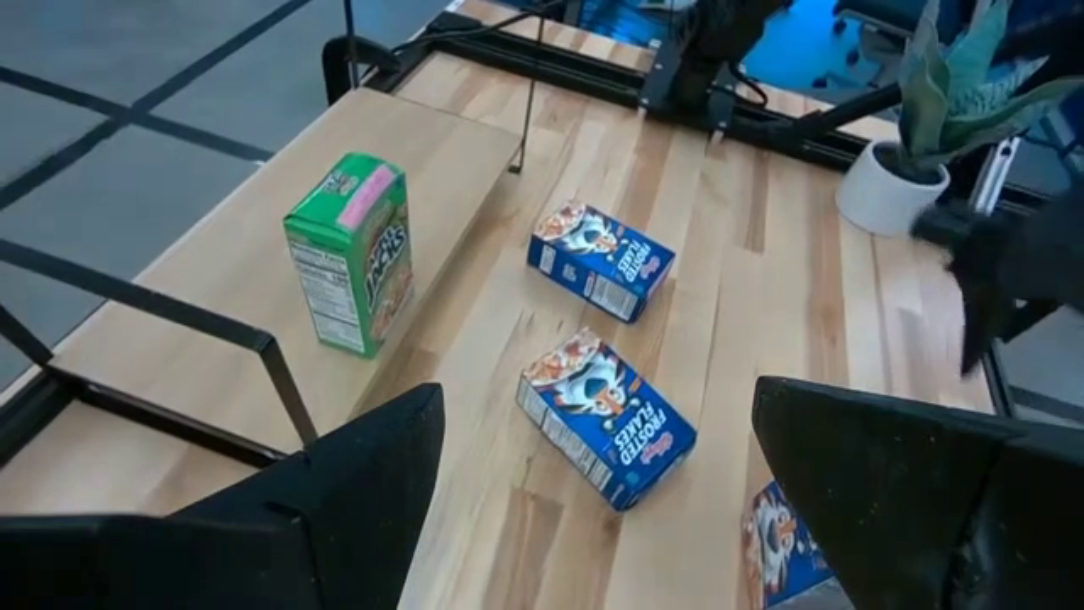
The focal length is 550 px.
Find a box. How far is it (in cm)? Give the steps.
Pixel: (600, 412)
Edges: (547, 354), (661, 477)
Apparent size = √((661 - 547)² + (477 - 354)²) = 168 px
Physical size ≈ 12.3 cm
Distance = focal length × physical size / apparent size = 550 × 12.3 / 168 = 40.3 cm
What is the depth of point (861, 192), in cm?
64.6
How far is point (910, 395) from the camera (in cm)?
50.6
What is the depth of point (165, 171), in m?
1.71
